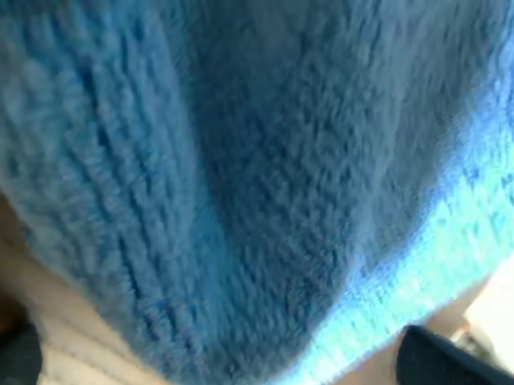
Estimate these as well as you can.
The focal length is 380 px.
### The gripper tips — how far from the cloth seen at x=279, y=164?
I estimate 4.9 cm.

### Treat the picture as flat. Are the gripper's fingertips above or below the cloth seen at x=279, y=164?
In the picture, the gripper's fingertips are below the cloth seen at x=279, y=164.

